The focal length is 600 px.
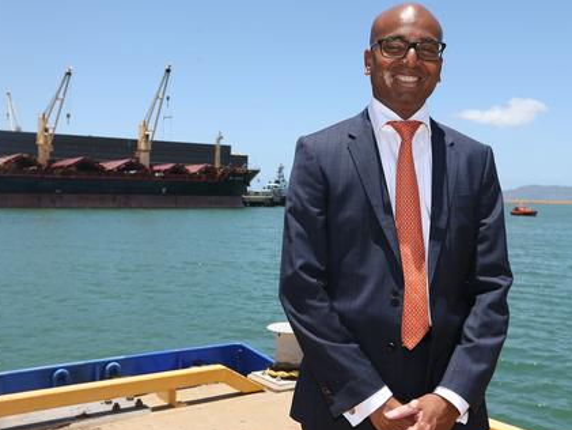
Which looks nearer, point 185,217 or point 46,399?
point 46,399

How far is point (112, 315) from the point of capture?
59.9 feet

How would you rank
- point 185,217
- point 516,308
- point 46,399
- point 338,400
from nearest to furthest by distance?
1. point 338,400
2. point 46,399
3. point 516,308
4. point 185,217

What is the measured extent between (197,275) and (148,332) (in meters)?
11.0

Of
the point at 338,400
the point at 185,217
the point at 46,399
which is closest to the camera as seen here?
the point at 338,400

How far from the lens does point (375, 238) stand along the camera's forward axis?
7.21 feet

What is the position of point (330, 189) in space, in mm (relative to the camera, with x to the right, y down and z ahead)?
(168, -94, 2245)

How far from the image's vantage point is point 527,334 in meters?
16.1

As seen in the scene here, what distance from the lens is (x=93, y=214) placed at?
6400cm

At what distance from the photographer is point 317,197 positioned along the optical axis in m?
2.24

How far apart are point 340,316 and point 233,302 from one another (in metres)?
19.0

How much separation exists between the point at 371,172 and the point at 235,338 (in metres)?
14.0

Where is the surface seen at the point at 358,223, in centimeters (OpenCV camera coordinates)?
(27, 3, 221)

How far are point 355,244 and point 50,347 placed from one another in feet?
45.1

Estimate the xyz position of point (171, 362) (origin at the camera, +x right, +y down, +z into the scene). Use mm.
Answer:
(-1330, 1722, 7069)

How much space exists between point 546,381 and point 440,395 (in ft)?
36.4

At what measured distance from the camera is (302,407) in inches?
89.3

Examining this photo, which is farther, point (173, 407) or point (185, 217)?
point (185, 217)

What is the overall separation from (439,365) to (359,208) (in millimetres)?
650

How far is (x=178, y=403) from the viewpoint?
5.64m

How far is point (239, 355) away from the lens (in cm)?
729

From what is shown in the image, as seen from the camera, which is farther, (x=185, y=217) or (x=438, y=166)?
(x=185, y=217)

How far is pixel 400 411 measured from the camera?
6.53ft
